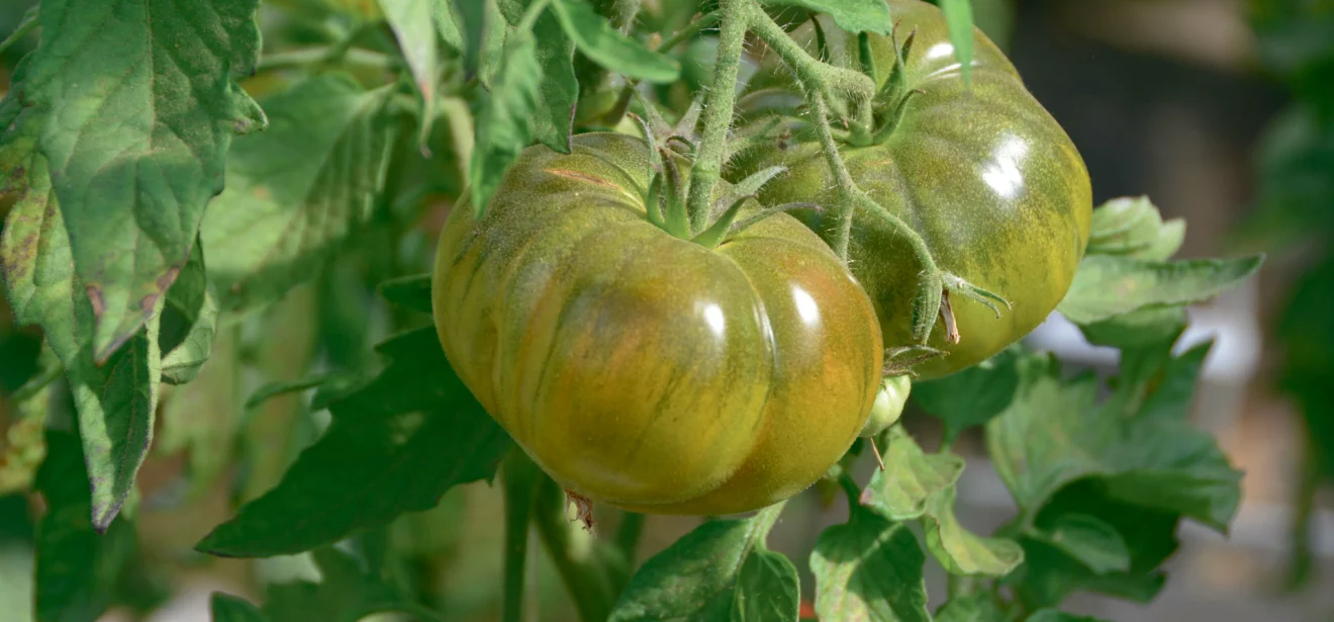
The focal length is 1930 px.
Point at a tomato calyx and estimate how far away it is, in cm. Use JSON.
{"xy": [678, 187], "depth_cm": 39.1}
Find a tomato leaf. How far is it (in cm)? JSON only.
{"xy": [374, 457], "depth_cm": 48.6}
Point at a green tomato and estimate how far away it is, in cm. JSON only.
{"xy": [653, 338], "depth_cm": 37.3}
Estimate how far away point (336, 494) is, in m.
0.48
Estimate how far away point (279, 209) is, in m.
0.52
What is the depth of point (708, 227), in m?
0.40
